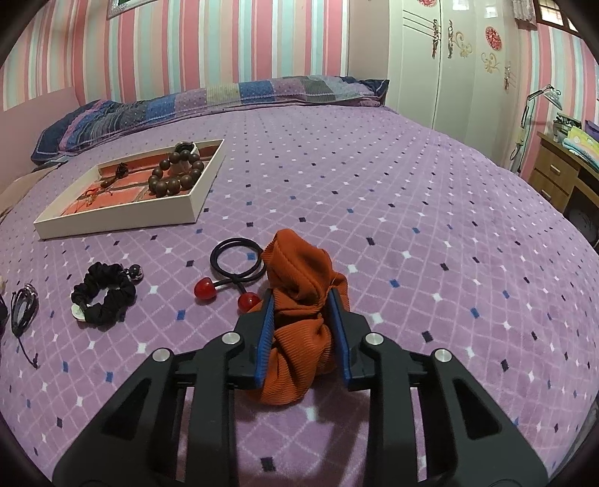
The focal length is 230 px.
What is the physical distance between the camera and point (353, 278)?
6.83 inches

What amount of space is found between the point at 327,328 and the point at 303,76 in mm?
1530

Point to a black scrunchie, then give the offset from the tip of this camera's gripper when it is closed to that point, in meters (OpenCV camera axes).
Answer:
[105, 300], offset (-0.149, 0.011, -0.003)

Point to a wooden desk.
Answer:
(562, 169)

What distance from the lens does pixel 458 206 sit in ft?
0.868

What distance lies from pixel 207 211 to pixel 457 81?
177.4cm

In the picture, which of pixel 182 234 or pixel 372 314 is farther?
pixel 182 234

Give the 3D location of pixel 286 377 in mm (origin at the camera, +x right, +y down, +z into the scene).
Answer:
(-5, 60, 87)

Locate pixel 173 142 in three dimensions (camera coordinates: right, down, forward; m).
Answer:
(-0.346, -0.263, 0.531)

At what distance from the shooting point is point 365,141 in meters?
0.495

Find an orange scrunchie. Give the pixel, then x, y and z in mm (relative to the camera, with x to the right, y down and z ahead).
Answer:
(300, 322), at (1, 37, 97)

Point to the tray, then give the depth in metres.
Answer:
(124,219), 0.217 metres

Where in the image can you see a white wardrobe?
[449, 56]

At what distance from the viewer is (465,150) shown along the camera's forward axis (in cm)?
54.2

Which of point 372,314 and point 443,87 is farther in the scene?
point 443,87

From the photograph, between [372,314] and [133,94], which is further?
[133,94]

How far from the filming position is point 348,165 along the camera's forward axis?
36.9cm

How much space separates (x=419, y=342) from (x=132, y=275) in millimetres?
223

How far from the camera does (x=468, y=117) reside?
1211mm

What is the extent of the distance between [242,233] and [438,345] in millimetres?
191

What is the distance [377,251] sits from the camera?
19.6 cm

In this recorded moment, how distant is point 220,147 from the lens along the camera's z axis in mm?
368
